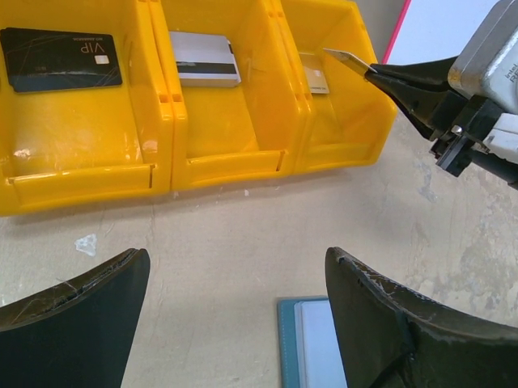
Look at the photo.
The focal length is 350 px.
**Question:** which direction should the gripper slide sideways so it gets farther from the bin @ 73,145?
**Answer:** right

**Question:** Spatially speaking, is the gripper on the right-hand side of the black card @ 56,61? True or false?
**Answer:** true

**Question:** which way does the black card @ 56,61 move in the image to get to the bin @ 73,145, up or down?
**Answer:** down

